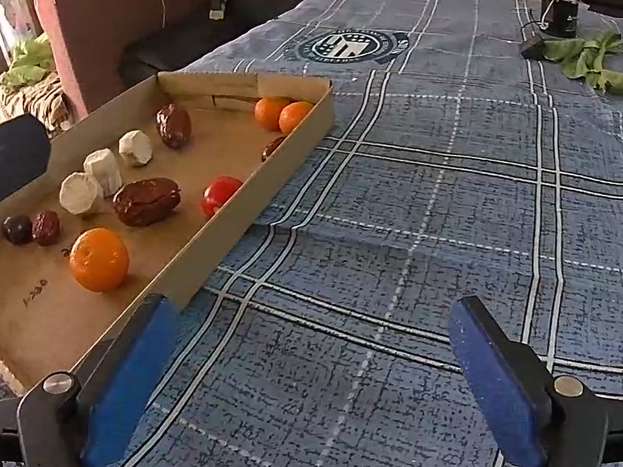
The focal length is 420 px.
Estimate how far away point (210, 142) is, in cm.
34.1
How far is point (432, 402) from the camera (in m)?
0.16
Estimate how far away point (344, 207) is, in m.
0.27
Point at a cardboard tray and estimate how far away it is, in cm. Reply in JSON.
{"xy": [30, 317], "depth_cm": 20.1}
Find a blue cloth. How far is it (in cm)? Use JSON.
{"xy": [311, 447], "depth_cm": 15.0}
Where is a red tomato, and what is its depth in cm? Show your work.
Position in the image: (217, 186)
Edges: (202, 208), (232, 177)
Apparent size = √((232 − 202)² + (208 − 177)²) = 43 px
Actual size ≈ 2.7 cm
Distance from the camera = focal length × actual size / apparent size = 420 × 2.7 / 43 = 26.4 cm
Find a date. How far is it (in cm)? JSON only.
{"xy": [146, 201], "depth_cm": 24.9}
